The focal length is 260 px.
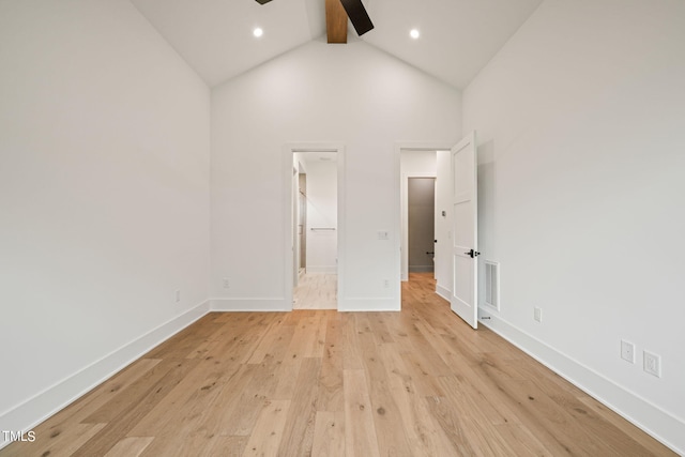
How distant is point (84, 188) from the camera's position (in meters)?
1.72

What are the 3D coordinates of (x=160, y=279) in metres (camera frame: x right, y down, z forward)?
(-1.69, 0.48, 2.45)

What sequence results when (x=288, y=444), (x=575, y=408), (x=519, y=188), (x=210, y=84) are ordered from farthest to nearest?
(x=210, y=84), (x=519, y=188), (x=575, y=408), (x=288, y=444)

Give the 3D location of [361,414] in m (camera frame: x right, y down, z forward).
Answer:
(0.11, 1.05, 1.49)

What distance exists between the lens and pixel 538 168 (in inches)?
85.8

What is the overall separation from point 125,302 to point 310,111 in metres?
2.80

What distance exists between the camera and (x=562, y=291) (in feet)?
6.40

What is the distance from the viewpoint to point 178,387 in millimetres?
1754

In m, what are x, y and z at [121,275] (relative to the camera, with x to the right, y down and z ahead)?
(-1.69, 0.36, 2.02)

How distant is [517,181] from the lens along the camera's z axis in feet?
8.03

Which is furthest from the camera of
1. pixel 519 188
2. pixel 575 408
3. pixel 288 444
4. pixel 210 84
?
pixel 210 84

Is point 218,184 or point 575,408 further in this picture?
point 218,184

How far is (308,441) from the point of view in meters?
1.30

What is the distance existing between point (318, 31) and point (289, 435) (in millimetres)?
4075

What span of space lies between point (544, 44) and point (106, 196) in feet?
11.7

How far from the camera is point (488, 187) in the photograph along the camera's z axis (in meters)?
2.91

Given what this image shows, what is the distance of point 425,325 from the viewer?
2.89 m

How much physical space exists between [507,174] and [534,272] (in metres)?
0.97

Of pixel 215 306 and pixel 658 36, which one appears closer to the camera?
pixel 658 36

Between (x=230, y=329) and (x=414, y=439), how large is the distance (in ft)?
7.01

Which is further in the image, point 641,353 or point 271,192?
point 271,192

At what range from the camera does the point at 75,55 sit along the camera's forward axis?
1.68 m

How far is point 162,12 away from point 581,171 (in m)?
3.58
